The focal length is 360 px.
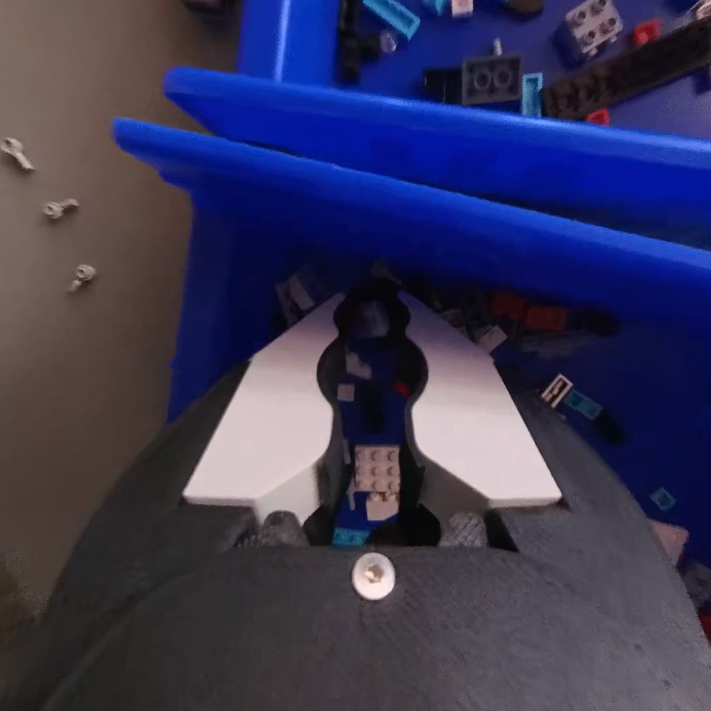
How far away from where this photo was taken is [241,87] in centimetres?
6.7

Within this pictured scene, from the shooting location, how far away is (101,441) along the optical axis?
212 mm

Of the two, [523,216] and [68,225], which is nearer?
[523,216]

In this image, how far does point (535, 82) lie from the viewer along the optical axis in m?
0.134

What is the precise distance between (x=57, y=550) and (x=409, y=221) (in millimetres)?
282

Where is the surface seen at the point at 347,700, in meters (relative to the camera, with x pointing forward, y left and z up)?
(0.044, 0.001, -0.038)

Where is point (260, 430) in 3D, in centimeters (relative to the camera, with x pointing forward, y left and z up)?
(7.9, 2.0, -1.5)

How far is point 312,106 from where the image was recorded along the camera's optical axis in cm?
6.6

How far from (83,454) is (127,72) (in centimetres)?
19.8

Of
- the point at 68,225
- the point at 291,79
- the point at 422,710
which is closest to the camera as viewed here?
the point at 422,710

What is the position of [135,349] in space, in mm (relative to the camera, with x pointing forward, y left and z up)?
(196, 114, 5)

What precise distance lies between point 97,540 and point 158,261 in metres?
0.155

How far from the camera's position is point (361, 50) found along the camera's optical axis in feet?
0.466

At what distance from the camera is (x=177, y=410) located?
0.141m

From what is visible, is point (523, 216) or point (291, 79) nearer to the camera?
point (523, 216)

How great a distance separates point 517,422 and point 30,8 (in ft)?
0.879

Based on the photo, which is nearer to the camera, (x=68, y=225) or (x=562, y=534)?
(x=562, y=534)

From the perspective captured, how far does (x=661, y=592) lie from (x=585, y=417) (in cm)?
13.0

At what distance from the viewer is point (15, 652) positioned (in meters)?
1.423

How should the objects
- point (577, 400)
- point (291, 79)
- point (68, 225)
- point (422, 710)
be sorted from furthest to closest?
point (68, 225), point (577, 400), point (291, 79), point (422, 710)

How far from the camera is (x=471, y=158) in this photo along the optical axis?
0.073 meters

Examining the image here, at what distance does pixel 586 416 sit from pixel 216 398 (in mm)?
161

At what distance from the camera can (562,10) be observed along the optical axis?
0.427 feet
